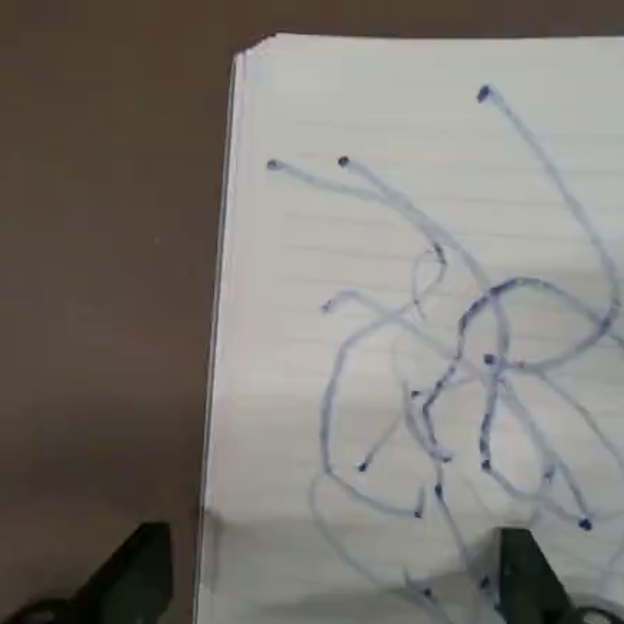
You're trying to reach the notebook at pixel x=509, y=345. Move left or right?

right

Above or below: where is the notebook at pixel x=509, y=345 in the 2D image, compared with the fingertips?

above

